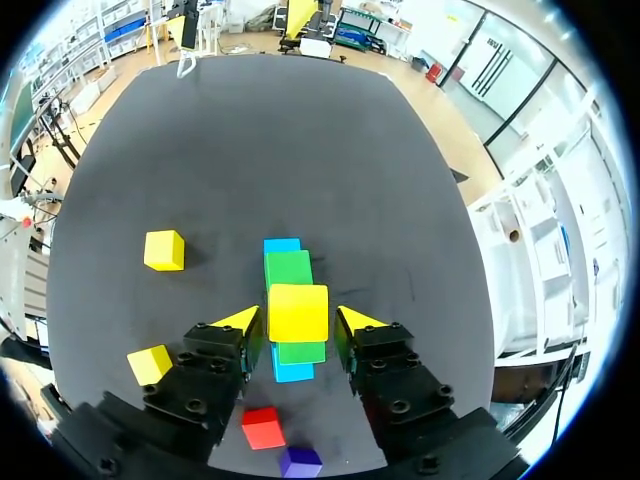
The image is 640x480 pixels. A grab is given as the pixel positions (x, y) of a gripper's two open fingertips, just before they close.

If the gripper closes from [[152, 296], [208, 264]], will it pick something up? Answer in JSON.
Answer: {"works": false, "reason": "slips"}

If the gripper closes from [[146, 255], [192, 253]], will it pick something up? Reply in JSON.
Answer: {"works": true}

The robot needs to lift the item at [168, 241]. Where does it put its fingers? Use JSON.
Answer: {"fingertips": [[140, 237], [204, 273]]}

